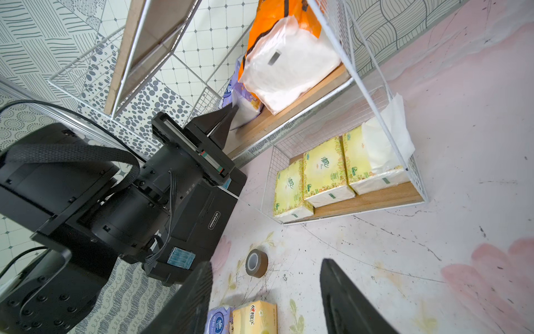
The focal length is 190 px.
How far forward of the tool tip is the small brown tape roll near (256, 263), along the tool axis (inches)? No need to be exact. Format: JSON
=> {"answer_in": 9}
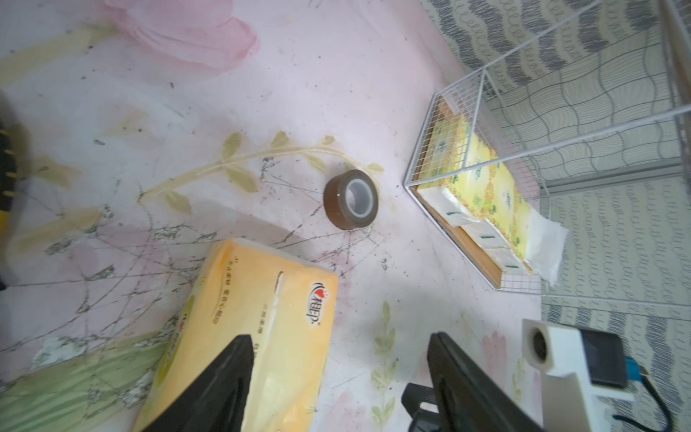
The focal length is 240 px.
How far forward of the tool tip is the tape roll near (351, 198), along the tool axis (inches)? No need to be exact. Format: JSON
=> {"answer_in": 6}
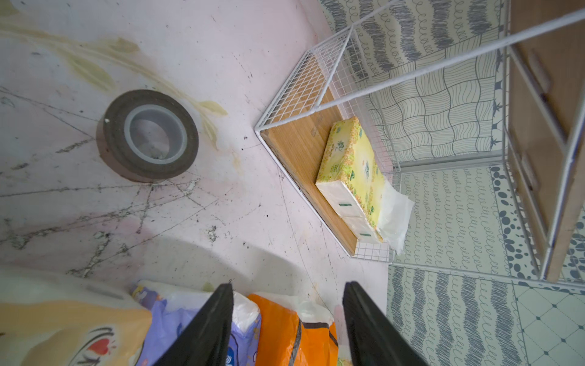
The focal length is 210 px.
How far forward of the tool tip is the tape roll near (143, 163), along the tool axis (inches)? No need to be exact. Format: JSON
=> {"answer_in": 2}
